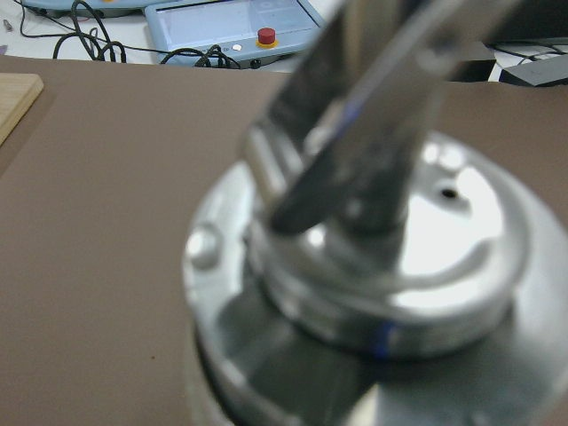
1. Compare the depth of the point at [12, 351] and the point at [115, 64]. Which is farther?
The point at [115, 64].
2. Is the point at [529, 317] more remote from the camera than the point at [4, 143]?
No.
3. Is it the point at [320, 138] or the point at [132, 413] that's farther from the camera?
The point at [132, 413].
4. Say how far the point at [529, 317] is from the point at [115, 64].
Roughly 18.6 inches.
5. What's the distance between the point at [366, 340] and the point at [320, 138]?
Roughly 2.5 inches.
6. How far into the scene is the point at [366, 340], counting from the camera?
Roughly 4.8 inches.
